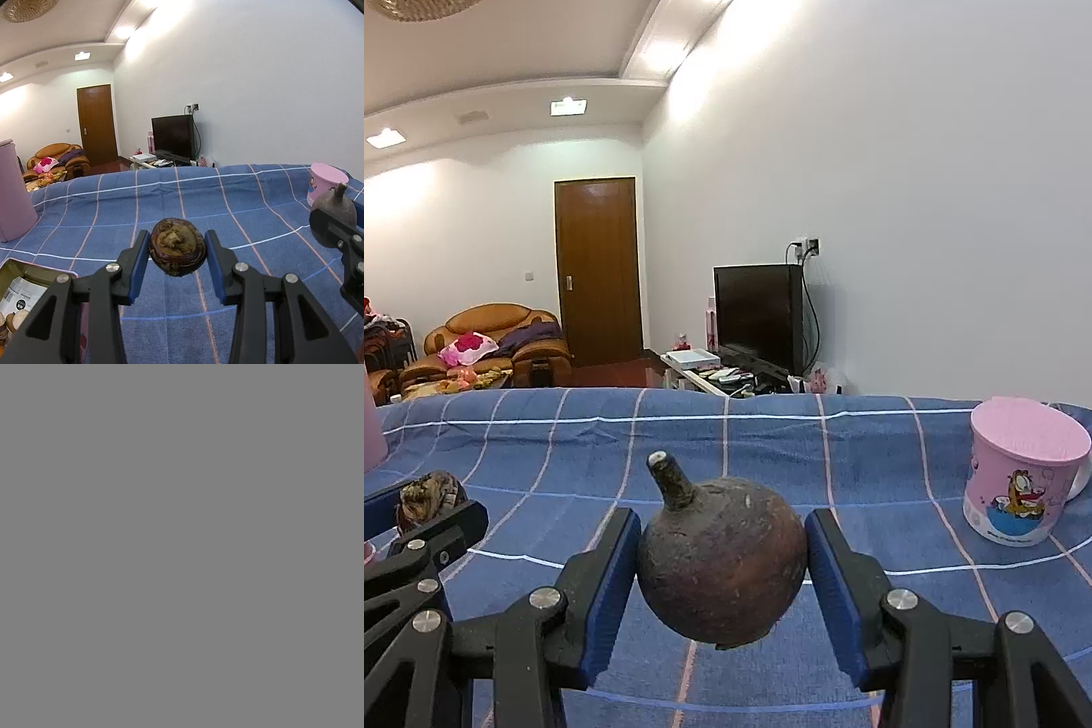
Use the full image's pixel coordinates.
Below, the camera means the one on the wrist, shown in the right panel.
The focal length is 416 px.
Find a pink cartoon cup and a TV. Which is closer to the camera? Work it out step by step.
Pink cartoon cup: pixel (1026, 473), depth ≈ 21.9 cm
TV: pixel (759, 314), depth ≈ 179.1 cm
Depths: 21.9 < 179.1
Closer: pink cartoon cup
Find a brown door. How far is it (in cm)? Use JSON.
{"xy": [597, 270], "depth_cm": 414.6}
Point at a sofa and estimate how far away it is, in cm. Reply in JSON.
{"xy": [496, 331], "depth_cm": 343.8}
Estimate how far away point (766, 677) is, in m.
0.170
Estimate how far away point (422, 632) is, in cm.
5.7
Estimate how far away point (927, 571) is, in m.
0.230
